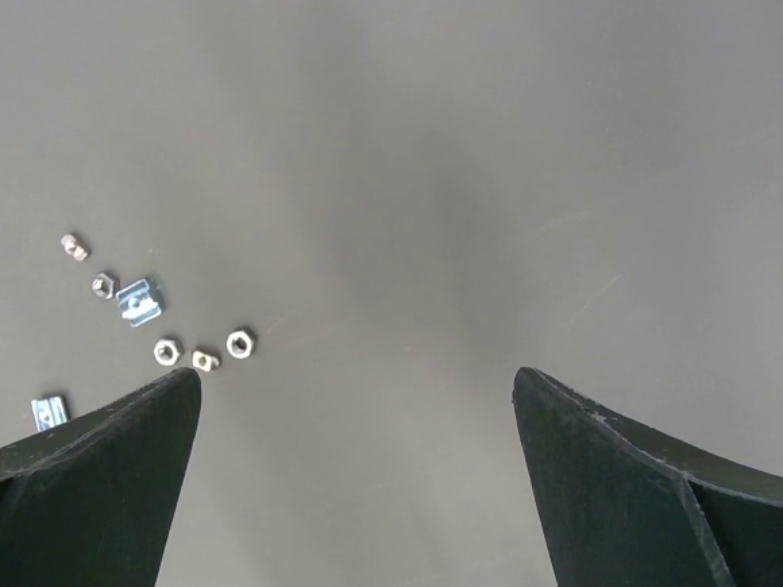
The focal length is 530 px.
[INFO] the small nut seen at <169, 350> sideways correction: Left: 0.100 m
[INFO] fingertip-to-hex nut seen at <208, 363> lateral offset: Left: 0.077 m
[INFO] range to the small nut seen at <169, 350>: 0.274 m
